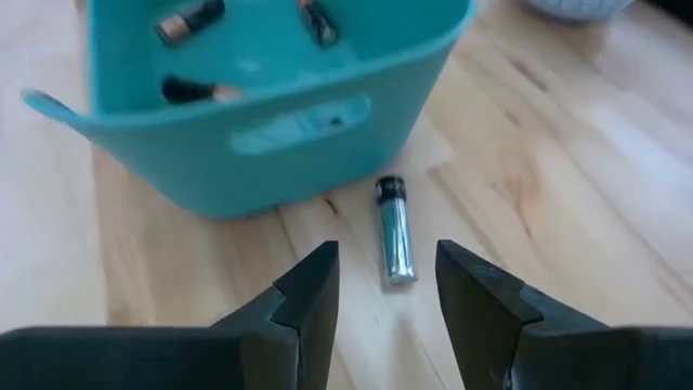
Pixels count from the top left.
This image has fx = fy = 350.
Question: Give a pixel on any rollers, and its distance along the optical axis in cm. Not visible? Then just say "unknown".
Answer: unknown

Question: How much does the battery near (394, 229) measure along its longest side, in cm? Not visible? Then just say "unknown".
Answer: 5.0 cm

